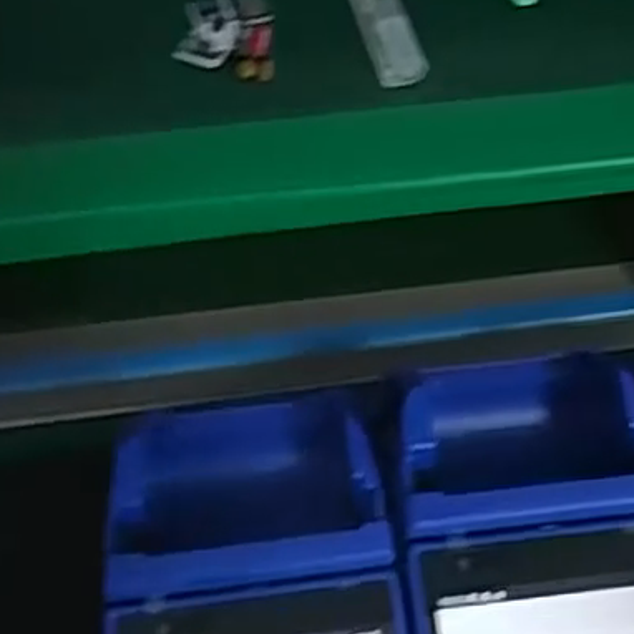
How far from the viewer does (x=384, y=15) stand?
0.325 m

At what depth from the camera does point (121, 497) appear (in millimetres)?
297

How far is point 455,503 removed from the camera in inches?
11.55

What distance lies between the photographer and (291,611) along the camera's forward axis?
0.936 feet

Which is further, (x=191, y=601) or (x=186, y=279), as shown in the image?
(x=186, y=279)

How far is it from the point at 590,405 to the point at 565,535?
64mm

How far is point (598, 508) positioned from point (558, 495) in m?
0.012

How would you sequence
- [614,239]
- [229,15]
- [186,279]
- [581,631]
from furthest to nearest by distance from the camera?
[186,279]
[614,239]
[229,15]
[581,631]

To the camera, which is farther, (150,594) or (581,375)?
(581,375)

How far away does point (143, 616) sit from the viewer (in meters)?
0.283

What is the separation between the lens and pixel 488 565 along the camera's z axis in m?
0.290

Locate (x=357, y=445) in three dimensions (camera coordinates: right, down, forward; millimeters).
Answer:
(12, 38, 303)

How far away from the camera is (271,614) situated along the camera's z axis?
0.285 meters

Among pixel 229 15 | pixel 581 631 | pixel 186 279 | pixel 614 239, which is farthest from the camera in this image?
pixel 186 279

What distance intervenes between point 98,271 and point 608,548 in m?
0.300

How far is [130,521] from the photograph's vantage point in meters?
0.296

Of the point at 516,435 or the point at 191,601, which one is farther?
the point at 516,435

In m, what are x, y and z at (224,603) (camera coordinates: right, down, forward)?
(-0.025, 0.078, 0.286)

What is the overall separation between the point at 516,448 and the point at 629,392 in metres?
0.054

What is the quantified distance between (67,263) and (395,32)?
0.241 m

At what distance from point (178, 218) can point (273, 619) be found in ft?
0.415

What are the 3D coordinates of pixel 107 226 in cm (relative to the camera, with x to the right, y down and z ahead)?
(-6.6, -2.9, 32.7)

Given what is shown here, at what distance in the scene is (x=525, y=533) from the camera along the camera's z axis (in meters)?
0.294
